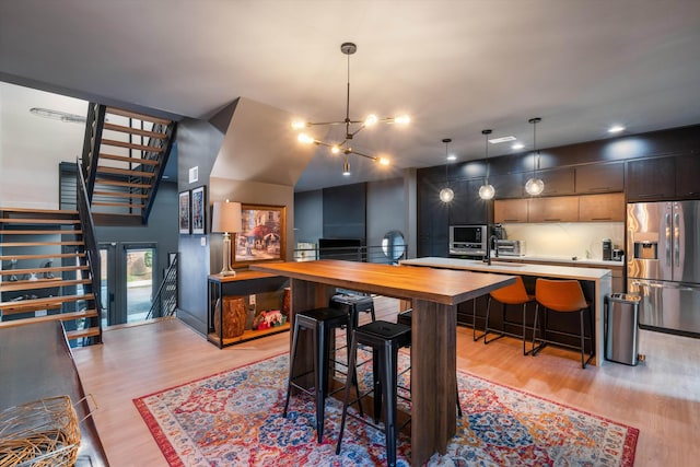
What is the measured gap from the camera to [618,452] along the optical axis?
1963 mm

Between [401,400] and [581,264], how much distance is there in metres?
3.94

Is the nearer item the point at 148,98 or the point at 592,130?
the point at 148,98

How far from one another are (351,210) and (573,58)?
22.3 feet

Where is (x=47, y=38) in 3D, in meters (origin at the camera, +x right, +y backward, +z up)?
(-2.14, -2.30, 1.38)

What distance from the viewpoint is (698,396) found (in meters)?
2.61

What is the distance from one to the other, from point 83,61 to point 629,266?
21.4ft

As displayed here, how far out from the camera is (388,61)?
2.59 meters

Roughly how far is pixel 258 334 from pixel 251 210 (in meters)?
1.58

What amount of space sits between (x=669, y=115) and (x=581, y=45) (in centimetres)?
249

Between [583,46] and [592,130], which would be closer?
[583,46]

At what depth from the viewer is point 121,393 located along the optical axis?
8.68 feet

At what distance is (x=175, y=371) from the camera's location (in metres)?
3.08

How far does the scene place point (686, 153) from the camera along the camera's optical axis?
4168mm

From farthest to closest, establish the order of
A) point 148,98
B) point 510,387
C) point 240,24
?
point 148,98, point 510,387, point 240,24

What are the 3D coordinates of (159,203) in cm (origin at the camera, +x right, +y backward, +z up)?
(-428, -730, 66)

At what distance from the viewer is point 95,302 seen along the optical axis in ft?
12.8

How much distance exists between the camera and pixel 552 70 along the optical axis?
2756mm

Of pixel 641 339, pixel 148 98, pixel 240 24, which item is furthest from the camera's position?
pixel 641 339

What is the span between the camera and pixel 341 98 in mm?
3328

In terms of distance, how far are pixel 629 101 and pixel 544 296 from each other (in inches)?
87.9

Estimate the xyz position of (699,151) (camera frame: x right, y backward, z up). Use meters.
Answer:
(4.38, -4.08, 1.03)

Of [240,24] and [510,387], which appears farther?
[510,387]
